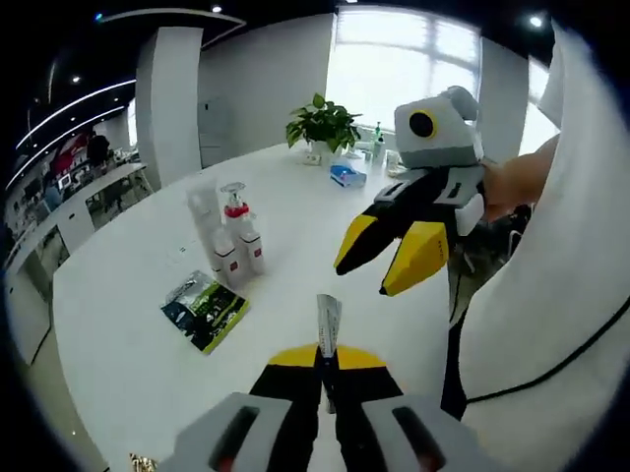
Input: From the point at 258,337, how far is the point at 166,149? Report lengths in millimeters.
Output: The point at 258,337 and the point at 166,149 are 2653 millimeters apart.
Input: Looking at this photo, would you say the point at 368,164 is nearer to the camera than the point at 469,208? True or false?
Output: false
Input: Say which is nearer to the lens: the point at 166,149 or the point at 478,155.
Output: Checking the point at 166,149 against the point at 478,155, the one with less depth is the point at 478,155.
Input: Now find how far the point at 394,172 is from the point at 368,164. Report lengths in millimeters.
Output: Measured in 3D, the distance from the point at 368,164 to the point at 394,172 is 194 millimeters.
Input: What's the camera-distance offset of the point at 394,172 beyond the point at 258,337? Report lengths in millimeters.
Output: Along the optical axis, the point at 394,172 is offset behind the point at 258,337 by 675 millimeters.
Input: Estimate the true distance between the point at 469,208 and the point at 470,109. Report lengths in millimeters.
Output: The segment joining the point at 469,208 and the point at 470,109 has a length of 97 millimeters.
Input: Camera-to-point at 470,109 range? Report lengths in millimeters.
Output: The point at 470,109 sits 113 millimeters from the camera.
